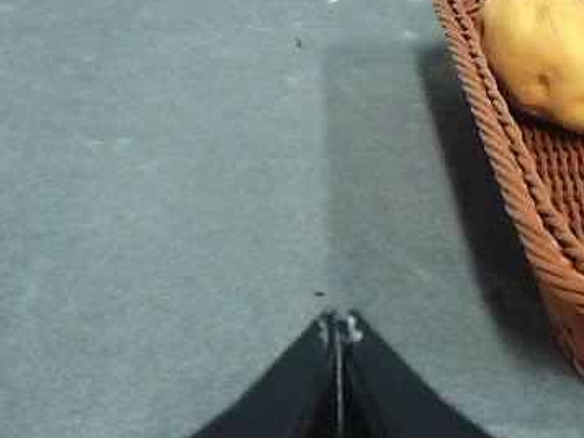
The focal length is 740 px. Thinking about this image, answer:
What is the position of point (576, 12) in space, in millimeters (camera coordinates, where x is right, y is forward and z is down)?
(137, 347, -100)

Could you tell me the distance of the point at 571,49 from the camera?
33.9cm

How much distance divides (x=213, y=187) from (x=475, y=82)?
0.132 m

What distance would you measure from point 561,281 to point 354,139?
0.193m

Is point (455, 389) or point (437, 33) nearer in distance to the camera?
point (455, 389)

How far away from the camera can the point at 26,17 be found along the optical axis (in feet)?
1.701

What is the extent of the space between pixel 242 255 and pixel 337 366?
0.673 ft

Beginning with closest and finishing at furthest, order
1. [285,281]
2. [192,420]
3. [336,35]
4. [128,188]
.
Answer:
[192,420] < [285,281] < [128,188] < [336,35]

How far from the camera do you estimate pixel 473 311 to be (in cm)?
28.8

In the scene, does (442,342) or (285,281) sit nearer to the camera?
(442,342)

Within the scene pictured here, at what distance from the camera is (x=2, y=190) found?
0.354 metres

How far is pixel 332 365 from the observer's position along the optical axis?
112mm

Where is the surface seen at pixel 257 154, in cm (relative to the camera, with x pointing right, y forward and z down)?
(-1.7, 37.9, -3.3)

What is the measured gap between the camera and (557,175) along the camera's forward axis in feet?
1.135

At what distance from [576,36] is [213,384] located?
22.9 cm

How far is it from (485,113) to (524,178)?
0.047 meters

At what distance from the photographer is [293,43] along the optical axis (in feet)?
1.592

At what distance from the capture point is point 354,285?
30.1 centimetres

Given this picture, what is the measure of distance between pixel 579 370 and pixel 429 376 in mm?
52

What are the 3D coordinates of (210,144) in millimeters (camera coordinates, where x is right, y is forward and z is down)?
(-42, 386, -39)

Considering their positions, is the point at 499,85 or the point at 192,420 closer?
the point at 192,420

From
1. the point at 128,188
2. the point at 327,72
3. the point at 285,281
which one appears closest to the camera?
the point at 285,281

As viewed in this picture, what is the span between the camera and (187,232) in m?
0.329
